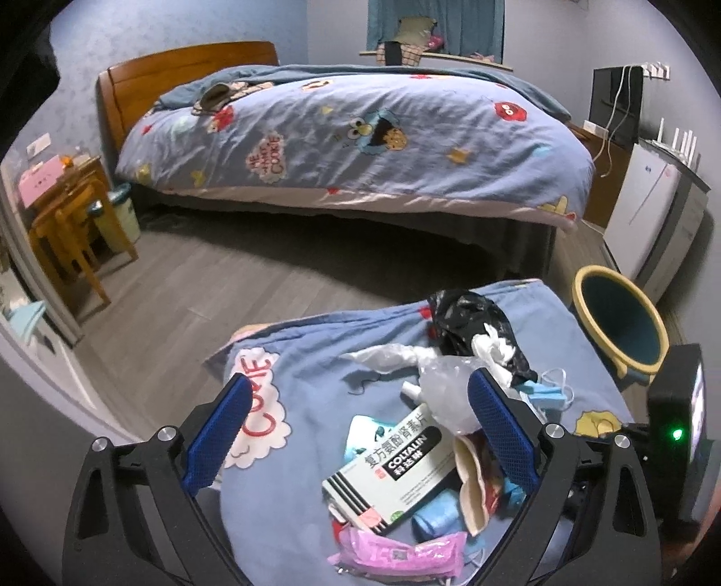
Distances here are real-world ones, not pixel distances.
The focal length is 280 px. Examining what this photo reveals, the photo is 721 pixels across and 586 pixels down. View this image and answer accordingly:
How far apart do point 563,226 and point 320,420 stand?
50.5 cm

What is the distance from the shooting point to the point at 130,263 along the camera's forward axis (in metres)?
0.91

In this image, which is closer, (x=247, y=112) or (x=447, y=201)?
(x=447, y=201)

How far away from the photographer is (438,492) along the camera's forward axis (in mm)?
206

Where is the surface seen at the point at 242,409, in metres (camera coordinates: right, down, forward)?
(-0.049, 0.046, 0.101)

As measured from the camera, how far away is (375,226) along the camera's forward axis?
96.6 centimetres

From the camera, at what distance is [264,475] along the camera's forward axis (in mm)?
225

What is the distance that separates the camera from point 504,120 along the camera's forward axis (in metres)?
0.44

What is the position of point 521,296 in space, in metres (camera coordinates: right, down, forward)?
(0.260, -0.002, 0.395)

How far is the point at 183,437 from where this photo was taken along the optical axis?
0.07 meters

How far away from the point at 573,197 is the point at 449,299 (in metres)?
0.34

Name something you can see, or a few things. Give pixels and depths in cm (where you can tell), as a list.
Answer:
- medicine box (397, 469): 21.6 cm
- small pale bin (122, 212)
- teal bin (622, 325)
- white appliance (649, 203)
- bed (361, 135): 59.0 cm

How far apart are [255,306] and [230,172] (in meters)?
0.46

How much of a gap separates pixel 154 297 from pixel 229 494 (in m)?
0.81

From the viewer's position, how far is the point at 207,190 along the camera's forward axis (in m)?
0.85

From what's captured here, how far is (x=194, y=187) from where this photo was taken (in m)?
0.88

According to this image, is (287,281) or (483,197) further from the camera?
(287,281)

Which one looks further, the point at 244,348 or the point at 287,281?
the point at 287,281
